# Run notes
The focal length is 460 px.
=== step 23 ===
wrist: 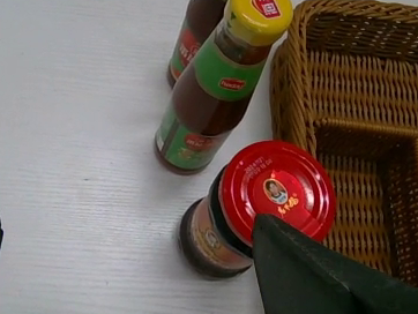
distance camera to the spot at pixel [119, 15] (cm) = 43.4
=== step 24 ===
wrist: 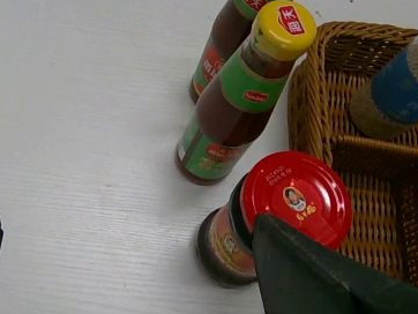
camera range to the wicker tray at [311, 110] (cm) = 39.7
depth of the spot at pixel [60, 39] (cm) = 43.0
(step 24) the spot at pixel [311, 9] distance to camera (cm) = 52.6
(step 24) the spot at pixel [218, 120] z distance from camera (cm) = 31.6
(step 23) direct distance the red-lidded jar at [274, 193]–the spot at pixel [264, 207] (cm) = 1.0
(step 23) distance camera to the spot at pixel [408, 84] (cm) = 47.8
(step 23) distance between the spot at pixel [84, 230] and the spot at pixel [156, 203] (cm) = 6.3
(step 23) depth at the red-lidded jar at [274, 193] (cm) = 25.7
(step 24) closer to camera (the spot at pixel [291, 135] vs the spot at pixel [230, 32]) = spot at pixel [230, 32]
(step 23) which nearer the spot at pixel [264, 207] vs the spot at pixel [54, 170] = spot at pixel [264, 207]
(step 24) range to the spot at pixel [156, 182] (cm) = 39.6
